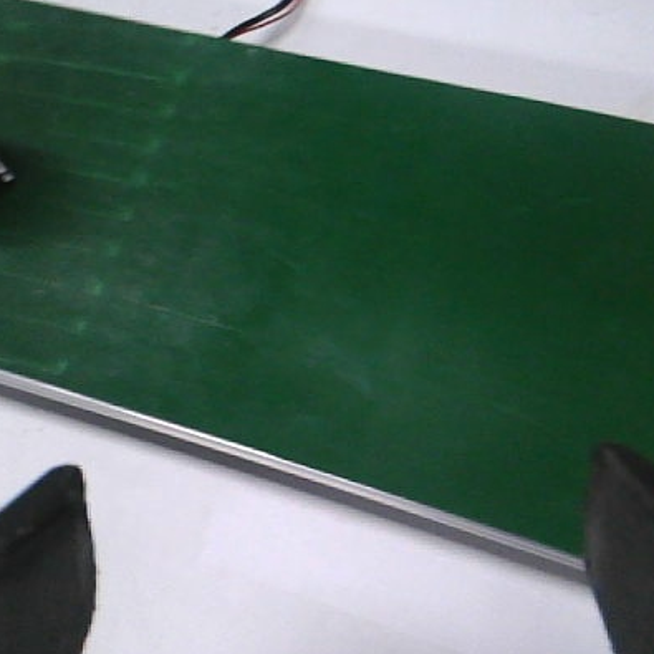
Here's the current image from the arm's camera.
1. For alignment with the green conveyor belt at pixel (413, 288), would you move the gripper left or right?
right
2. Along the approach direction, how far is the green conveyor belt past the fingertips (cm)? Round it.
15
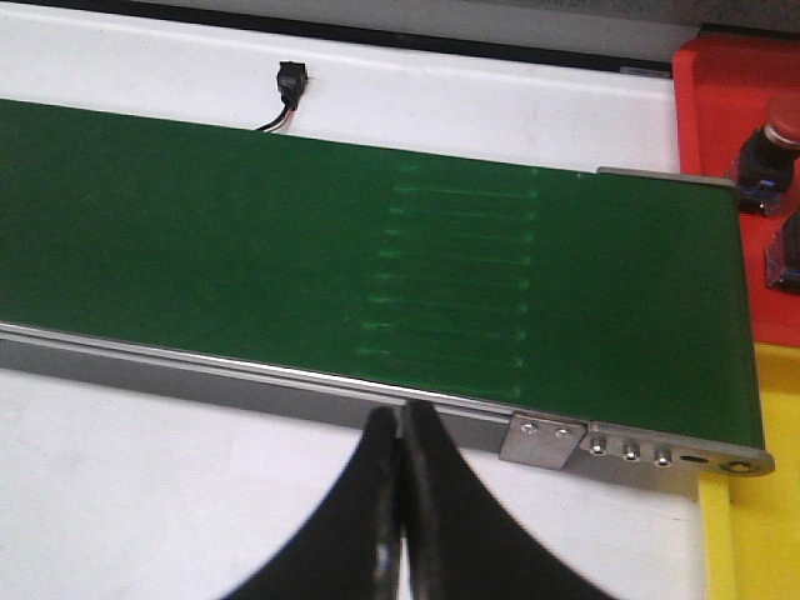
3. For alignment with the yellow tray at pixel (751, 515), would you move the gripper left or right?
right
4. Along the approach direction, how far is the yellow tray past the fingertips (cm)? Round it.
16
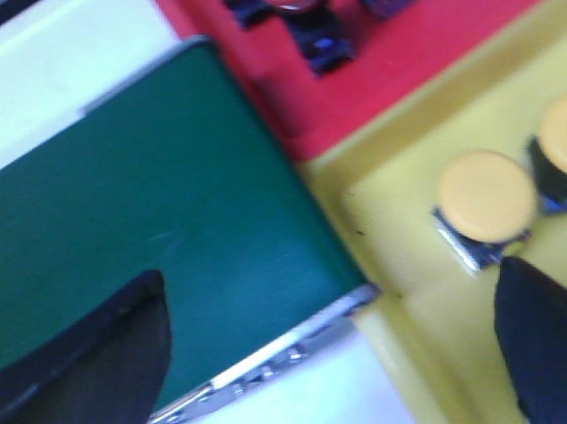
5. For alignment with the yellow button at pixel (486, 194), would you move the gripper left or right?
right
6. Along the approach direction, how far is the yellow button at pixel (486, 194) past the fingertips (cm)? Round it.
10
